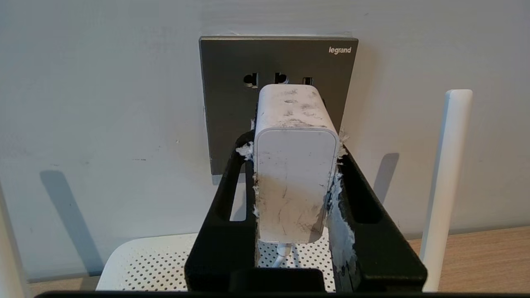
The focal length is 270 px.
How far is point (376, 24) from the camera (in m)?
0.144
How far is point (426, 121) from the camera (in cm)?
18.4
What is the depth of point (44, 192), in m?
0.178
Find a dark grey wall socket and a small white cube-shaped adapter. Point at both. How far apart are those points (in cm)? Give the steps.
Dark grey wall socket: pixel (249, 62), depth ≈ 13.9 cm
Small white cube-shaped adapter: pixel (297, 143), depth ≈ 9.3 cm
Gap across the image ≈ 4.7 cm
Depth gap = 13.9 − 9.3 = 4.6 cm
Distance = √(gap across the image² + depth gap²) = √(4.7² + 4.6²) = 6.6 cm
